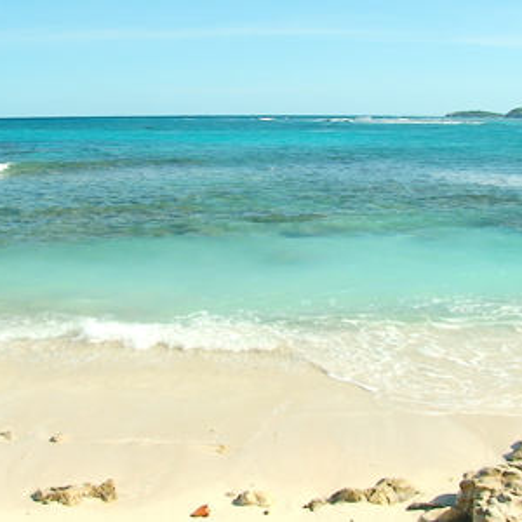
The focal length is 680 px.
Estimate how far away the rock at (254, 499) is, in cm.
534.4
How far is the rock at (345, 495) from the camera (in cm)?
530.5
